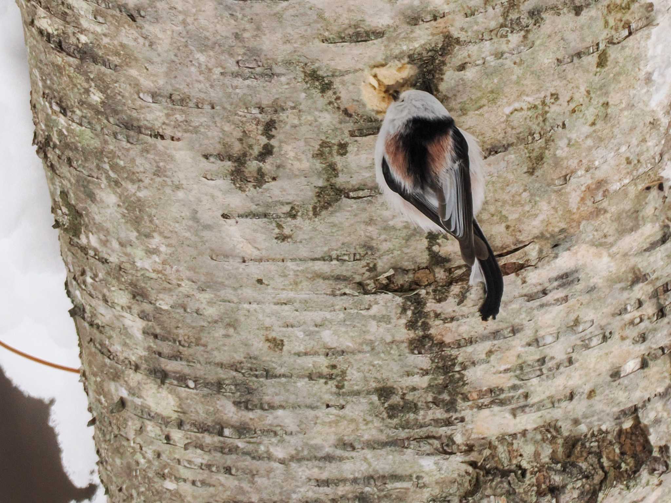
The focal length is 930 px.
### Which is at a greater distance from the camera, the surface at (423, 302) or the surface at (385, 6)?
the surface at (423, 302)

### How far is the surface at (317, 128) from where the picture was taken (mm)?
469 millimeters

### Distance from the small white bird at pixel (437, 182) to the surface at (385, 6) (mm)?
99 millimeters

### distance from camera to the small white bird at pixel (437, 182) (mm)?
493 millimeters

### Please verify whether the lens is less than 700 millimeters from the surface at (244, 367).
yes

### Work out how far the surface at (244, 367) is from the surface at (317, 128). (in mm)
151 millimeters

